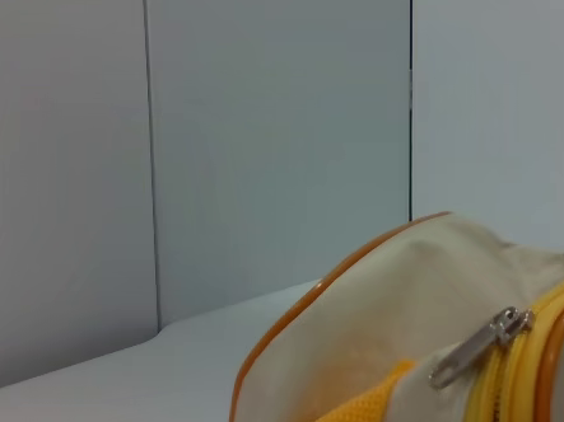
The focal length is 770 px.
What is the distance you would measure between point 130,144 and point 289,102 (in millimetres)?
205

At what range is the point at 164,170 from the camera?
621 mm

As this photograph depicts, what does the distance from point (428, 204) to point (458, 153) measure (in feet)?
0.230

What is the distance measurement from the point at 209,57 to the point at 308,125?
151 mm

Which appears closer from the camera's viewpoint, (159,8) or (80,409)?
(80,409)

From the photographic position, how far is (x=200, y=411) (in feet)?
1.509

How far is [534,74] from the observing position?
0.846 m

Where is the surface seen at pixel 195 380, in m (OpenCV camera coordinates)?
(-0.057, 0.112, 0.510)

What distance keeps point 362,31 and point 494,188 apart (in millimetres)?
230

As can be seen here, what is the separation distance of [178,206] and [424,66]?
411 mm

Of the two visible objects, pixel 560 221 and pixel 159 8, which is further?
pixel 560 221

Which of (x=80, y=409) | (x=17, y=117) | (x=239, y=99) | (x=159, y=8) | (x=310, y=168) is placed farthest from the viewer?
(x=310, y=168)

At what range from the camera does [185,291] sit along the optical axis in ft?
2.114

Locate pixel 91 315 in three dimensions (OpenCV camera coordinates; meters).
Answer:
(-0.140, 0.077, 0.568)

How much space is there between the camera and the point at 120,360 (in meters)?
0.549

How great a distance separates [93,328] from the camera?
570mm

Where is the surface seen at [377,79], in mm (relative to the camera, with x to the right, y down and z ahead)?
(106, -147, 870)

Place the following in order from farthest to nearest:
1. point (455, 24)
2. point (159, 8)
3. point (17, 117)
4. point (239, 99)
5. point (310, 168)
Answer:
point (455, 24)
point (310, 168)
point (239, 99)
point (159, 8)
point (17, 117)

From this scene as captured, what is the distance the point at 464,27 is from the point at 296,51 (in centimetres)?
23.9

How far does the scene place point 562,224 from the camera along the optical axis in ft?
2.748

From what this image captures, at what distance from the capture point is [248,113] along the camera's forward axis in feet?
2.296

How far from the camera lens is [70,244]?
1.810 feet
